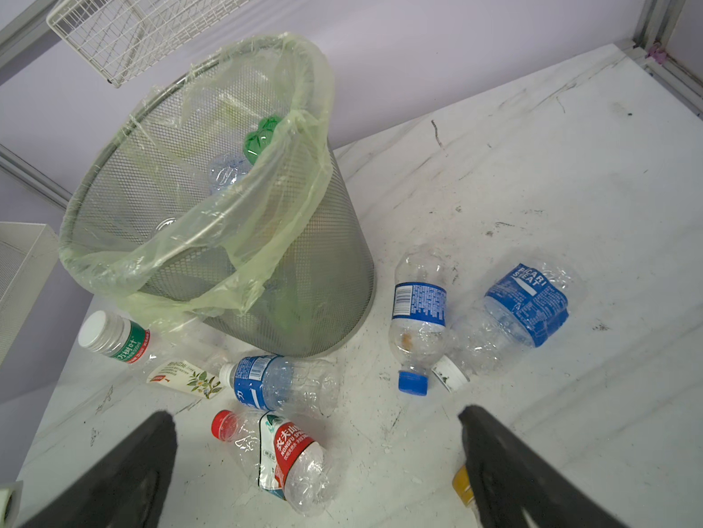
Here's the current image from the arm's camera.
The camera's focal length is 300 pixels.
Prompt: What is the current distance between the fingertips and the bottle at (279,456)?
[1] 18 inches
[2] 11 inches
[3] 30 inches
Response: 2

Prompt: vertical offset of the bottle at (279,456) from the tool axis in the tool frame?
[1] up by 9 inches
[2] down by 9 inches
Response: 2

